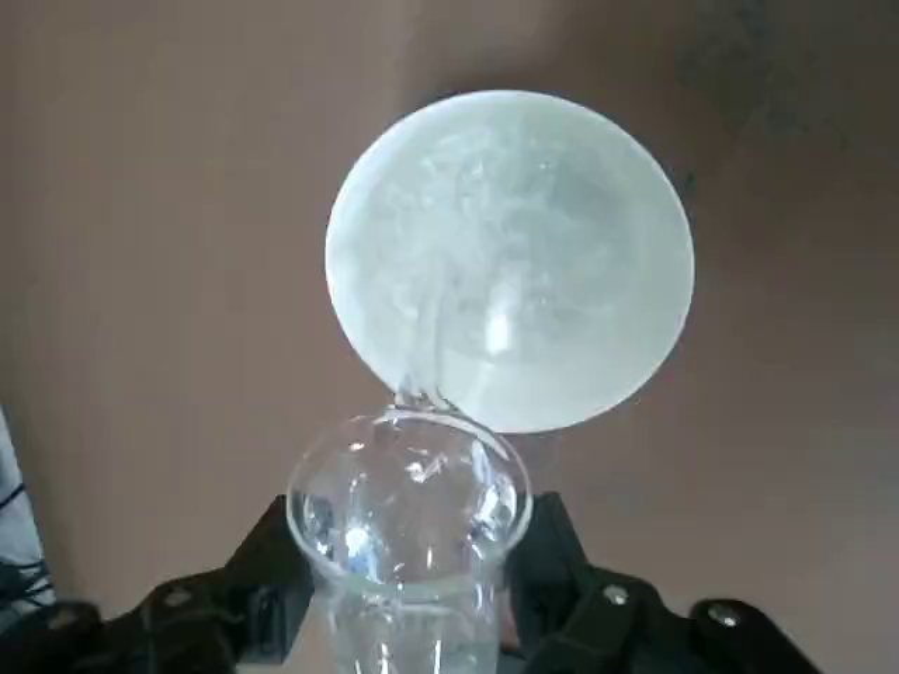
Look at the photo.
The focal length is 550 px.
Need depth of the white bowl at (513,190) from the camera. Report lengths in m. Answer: 0.188
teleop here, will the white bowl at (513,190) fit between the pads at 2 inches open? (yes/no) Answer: no
